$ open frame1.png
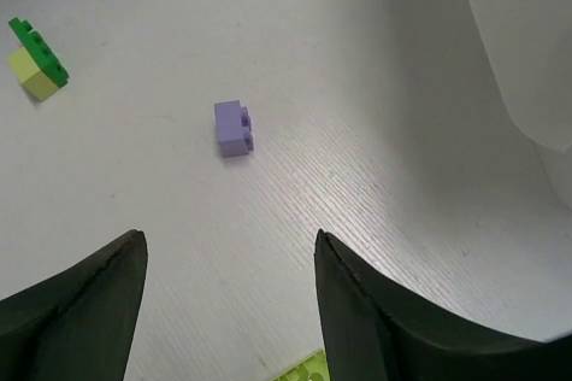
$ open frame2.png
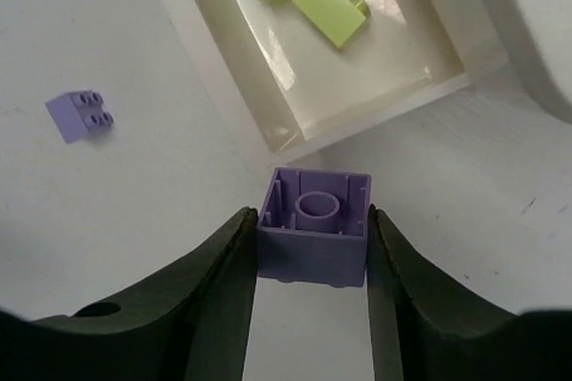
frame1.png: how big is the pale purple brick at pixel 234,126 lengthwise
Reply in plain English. Somewhere around 4.1 centimetres.
